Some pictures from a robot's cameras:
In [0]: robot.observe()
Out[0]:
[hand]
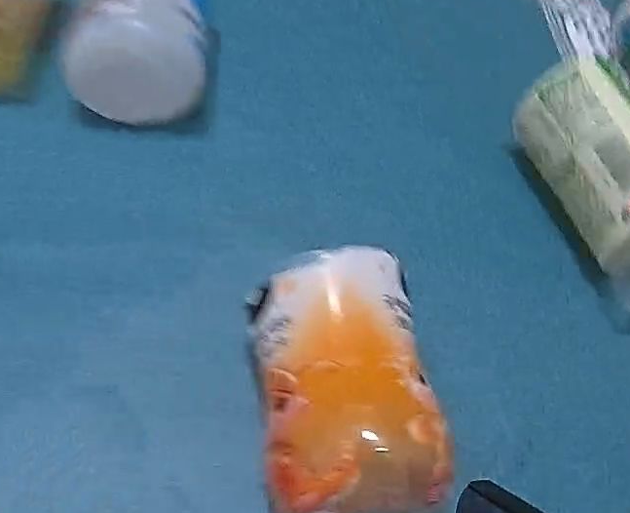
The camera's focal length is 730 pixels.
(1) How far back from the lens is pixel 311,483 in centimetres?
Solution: Depth: 20.0 centimetres.
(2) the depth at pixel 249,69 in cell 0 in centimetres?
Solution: About 34.6 centimetres.
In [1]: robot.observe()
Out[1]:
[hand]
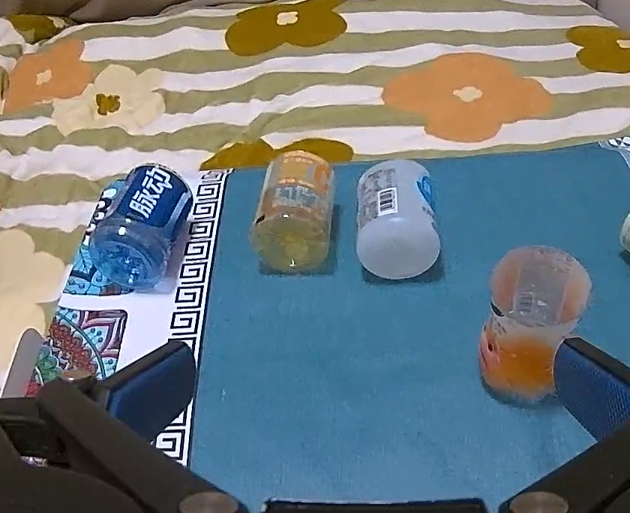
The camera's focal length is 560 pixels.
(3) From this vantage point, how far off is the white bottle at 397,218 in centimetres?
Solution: It's roughly 37.6 centimetres from the lens.
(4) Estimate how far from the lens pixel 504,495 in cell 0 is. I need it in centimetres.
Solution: Approximately 13.0 centimetres.
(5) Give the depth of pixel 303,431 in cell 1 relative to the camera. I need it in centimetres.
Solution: It's about 33.7 centimetres away.
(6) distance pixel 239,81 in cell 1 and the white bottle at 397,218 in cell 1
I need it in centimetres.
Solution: ~73.8 centimetres
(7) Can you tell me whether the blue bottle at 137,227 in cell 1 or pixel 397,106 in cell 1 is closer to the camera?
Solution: Closer: the blue bottle at 137,227 in cell 1
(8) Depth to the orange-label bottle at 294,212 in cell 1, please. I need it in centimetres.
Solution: Looks like 39.3 centimetres.
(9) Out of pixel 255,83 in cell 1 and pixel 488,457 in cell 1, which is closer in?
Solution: Pixel 488,457 in cell 1, it seems.
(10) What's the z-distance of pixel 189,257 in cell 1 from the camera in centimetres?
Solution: About 45.1 centimetres.
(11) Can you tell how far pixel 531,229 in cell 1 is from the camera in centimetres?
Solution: The camera is 43.1 centimetres from pixel 531,229 in cell 1.
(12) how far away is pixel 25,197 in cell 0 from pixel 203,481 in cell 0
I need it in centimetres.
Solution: Looks like 13.9 centimetres.
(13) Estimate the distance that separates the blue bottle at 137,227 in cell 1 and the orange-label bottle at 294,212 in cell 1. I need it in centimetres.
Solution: The distance is about 11.7 centimetres.
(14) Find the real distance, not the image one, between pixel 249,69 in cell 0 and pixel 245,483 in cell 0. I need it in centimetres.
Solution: Roughly 20.0 centimetres in a straight line.
